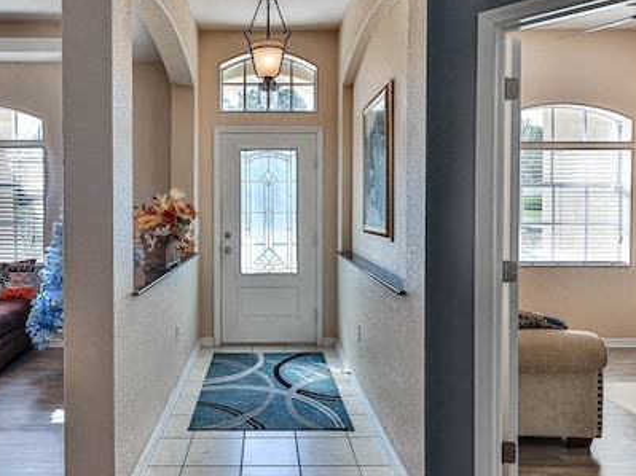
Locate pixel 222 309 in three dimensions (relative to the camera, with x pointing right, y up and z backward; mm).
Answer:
(-995, -733, -5325)

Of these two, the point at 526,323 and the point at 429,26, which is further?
the point at 526,323

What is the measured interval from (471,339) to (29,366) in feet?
12.9

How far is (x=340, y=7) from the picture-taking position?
15.0ft

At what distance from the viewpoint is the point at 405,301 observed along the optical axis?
274cm

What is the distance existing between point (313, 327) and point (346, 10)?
3069 mm

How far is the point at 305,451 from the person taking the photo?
3.08 m

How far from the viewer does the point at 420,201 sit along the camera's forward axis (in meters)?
2.48

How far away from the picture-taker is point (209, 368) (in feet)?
15.1

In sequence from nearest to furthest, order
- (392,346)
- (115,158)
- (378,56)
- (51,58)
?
1. (115,158)
2. (392,346)
3. (378,56)
4. (51,58)

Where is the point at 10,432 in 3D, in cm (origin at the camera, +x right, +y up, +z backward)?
(-194, -123, -317)

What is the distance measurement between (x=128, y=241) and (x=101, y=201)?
0.36 meters

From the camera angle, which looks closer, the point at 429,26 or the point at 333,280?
the point at 429,26

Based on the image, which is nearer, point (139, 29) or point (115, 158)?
point (115, 158)

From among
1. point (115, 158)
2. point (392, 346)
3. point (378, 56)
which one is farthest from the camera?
point (378, 56)

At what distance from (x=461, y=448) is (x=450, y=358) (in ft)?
1.27

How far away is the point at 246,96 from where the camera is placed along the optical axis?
5.26 m

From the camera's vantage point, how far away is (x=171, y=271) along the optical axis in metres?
3.57

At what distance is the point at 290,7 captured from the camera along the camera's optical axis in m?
4.50

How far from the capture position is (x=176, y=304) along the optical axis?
12.7 feet

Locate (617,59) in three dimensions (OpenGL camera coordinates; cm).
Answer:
(297, 180, -550)

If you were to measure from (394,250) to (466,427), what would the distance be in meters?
1.31

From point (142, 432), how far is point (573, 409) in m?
2.46
